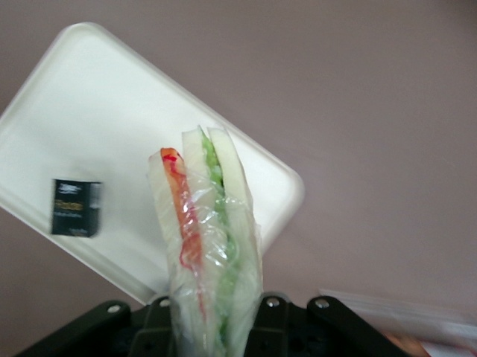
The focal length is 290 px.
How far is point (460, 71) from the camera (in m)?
0.401
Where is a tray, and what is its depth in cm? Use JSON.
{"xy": [95, 109], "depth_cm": 38.8}
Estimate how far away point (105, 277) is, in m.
0.396
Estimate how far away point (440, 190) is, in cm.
40.7
